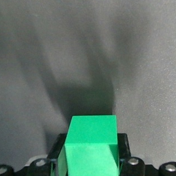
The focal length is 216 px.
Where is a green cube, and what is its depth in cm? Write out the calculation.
Pixel: (91, 149)
Edge pixels: (65, 150), (118, 148)
Size in the image = sqrt((118 - 65)**2 + (150 - 148)**2) = 53 px
Actual size ~ 3.4 cm
Distance from the camera = focal length * actual size / size in the image = 216 * 3.4 / 53 = 13.9 cm
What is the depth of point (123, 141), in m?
0.145
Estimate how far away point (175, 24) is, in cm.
14.9
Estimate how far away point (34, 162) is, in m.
0.119
